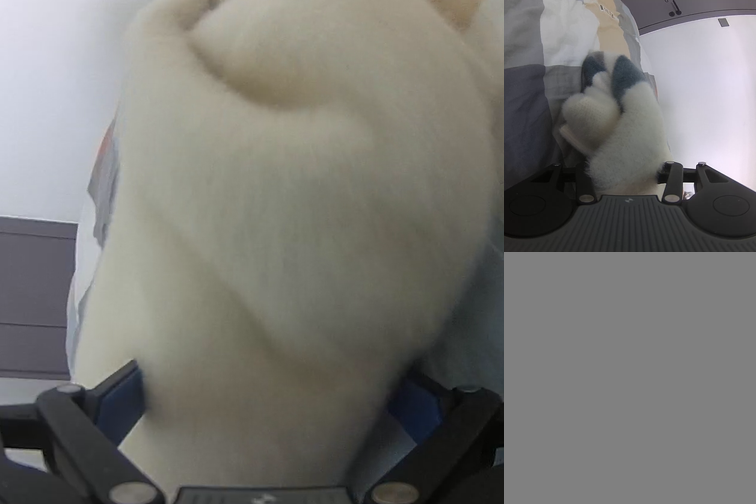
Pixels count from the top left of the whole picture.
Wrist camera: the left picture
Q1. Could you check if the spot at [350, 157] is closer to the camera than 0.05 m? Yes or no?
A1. No

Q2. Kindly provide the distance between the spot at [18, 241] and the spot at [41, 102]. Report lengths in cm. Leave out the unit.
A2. 49.3

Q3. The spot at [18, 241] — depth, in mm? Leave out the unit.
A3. 1316

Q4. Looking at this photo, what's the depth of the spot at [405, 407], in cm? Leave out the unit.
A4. 10.6

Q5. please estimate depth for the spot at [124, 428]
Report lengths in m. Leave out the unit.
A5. 0.105

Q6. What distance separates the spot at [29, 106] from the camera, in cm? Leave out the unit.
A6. 103.2

